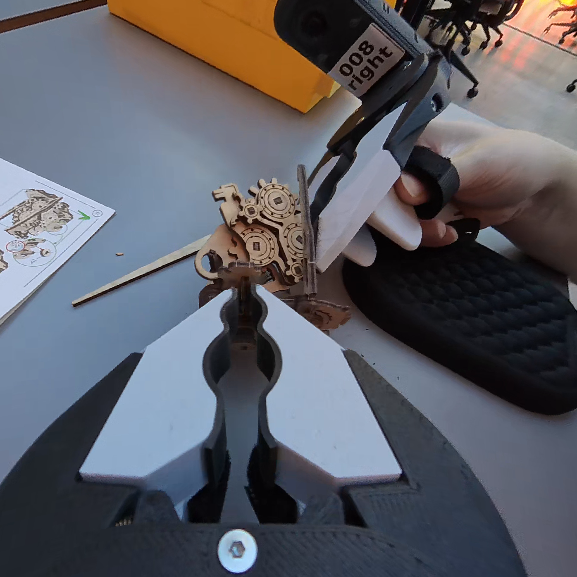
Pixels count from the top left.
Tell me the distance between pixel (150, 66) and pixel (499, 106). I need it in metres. Estimated: 3.456 metres.
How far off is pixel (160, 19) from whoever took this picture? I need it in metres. Depth: 0.379 metres.
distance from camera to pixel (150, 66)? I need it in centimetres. Pixel (150, 66) sits about 35.5 centimetres away.
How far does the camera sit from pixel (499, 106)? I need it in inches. The camera is 120.4 inches from pixel (499, 106).
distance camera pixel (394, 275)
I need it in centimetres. Looks like 24.9 centimetres.
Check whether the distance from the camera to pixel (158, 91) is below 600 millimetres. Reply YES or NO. YES
